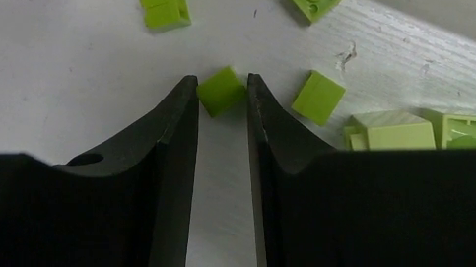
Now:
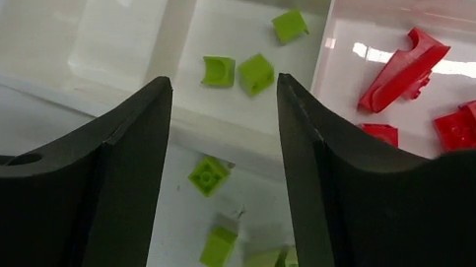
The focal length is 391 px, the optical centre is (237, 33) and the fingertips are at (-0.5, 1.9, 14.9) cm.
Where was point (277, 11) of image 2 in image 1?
out of view
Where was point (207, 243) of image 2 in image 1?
[304, 86]
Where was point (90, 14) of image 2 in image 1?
out of view
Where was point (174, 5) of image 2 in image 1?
out of view
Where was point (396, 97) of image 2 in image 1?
out of view
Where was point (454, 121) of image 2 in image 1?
out of view
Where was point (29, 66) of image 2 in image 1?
out of view
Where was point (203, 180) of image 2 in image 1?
out of view
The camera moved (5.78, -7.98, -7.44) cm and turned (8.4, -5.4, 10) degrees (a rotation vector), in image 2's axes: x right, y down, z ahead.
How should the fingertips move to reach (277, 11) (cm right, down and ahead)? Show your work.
Same point in image 1: out of view, so can't triangulate
Depth by eye ≈ 23.1 cm
Right of the camera = (x − centre x) × depth / focal length = (277 − 237) × 23.1 / 391 = 2.4 cm
Down from the camera = (y − centre y) × depth / focal length = (11 − 33) × 23.1 / 391 = -1.3 cm
From the fingertips = (right, down, depth) − fingertips = (2.4, -1.3, 23.1) − (-0.5, 1.9, 14.9) = (2.9, -3.2, 8.2) cm
Between the fingers? no
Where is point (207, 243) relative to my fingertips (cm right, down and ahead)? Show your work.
Same point in image 1: (304, 86)
Lens distortion: small
Without the rotation = (304, 86) rotated by (-8.4, 5.4, -10) degrees = (359, 131)
Parallax in x = 359 − 207 = 152 px
Pixels from centre = 359 − 237 = 122 px
Depth = (focal length × move right − pixels from centre × move ahead) / parallax = (391 × 5.78 − 122 × (-7.44)) / 152 = (2259.98 − (-907.68)) / 152 = 3167.66 / 152 = 20.8 cm
Right of the camera ≈ -1.6 cm
Down from the camera ≈ 11.3 cm
From the fingertips = (right, down, depth) − fingertips = (-1.6, 11.3, 20.8) − (-0.5, 1.9, 14.9) = (-1.1, 9.4, 5.9) cm
Between the fingers? no
